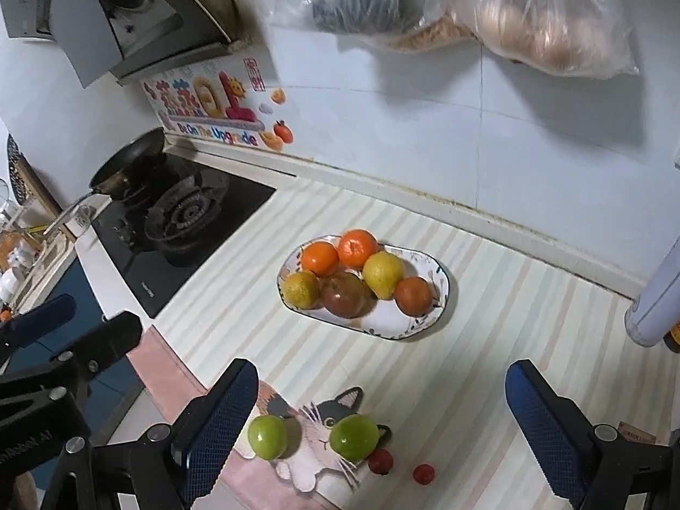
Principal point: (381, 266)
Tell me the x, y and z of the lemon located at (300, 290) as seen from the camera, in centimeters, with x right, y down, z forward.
(-11.5, 2.7, 47.1)

